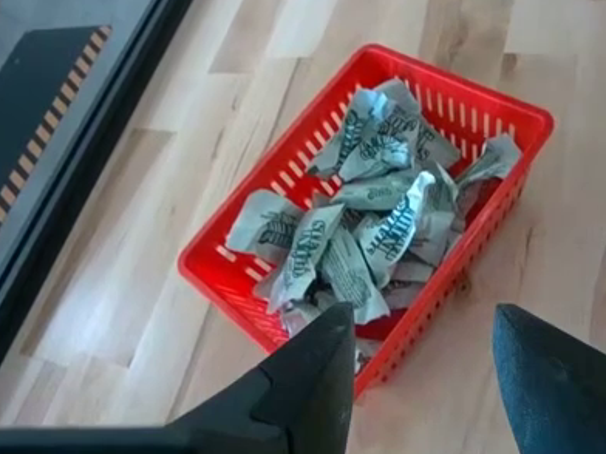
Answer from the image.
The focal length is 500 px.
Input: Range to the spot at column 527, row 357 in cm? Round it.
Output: 8 cm.
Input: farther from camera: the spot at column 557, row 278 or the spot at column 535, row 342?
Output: The spot at column 557, row 278.
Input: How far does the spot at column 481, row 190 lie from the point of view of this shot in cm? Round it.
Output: 24 cm.
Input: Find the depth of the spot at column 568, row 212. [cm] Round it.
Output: 23 cm.
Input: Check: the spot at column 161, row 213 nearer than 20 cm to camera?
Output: Nope.
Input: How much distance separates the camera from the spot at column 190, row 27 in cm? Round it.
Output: 43 cm.
